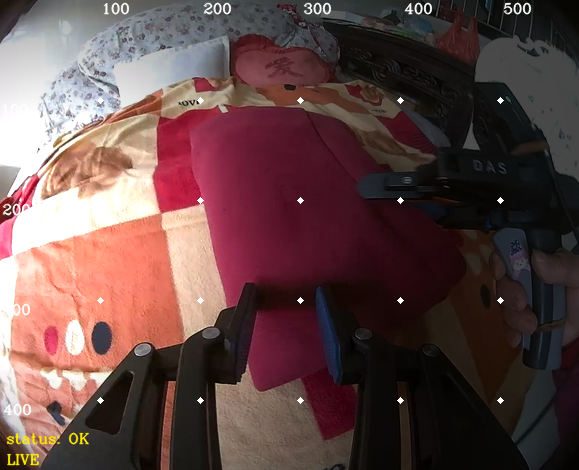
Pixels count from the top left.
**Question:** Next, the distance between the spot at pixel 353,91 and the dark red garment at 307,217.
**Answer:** It comes to 676 mm.

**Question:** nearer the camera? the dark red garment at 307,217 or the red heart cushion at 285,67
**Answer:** It's the dark red garment.

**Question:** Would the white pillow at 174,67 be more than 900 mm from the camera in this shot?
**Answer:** no

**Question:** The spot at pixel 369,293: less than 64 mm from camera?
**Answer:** no

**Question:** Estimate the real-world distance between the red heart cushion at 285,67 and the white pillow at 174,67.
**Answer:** approx 386 mm

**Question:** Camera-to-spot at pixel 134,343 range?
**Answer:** The camera is 147 mm from the spot at pixel 134,343.

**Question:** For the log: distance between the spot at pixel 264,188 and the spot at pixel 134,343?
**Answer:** Roughly 171 mm in a straight line.

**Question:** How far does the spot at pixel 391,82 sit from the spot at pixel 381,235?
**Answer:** Estimated: 1140 mm.

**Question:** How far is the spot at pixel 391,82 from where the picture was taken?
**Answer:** Looks like 873 mm.

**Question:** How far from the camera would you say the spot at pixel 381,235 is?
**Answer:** The spot at pixel 381,235 sits about 149 mm away.

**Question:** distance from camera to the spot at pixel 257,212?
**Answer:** 155 mm from the camera.

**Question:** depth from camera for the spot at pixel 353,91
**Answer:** Estimated at 616 mm.

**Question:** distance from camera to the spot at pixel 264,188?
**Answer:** 162 mm, roughly.

